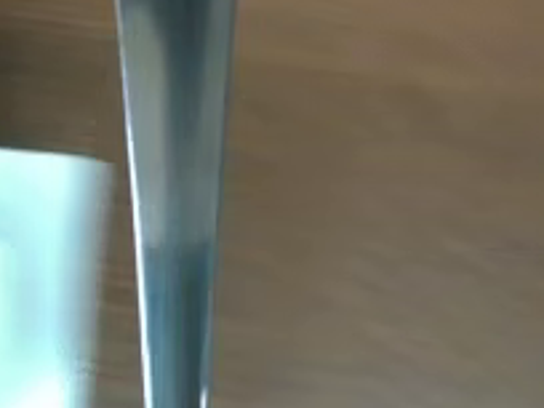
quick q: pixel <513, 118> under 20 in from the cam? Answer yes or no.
yes
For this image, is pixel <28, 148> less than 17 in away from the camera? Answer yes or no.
yes
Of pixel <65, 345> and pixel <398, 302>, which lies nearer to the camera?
pixel <65, 345>
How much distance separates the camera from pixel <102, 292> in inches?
9.0 in
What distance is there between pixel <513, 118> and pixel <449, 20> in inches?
1.2 in
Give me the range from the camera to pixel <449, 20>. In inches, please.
9.3 in
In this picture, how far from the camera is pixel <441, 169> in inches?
9.3 in
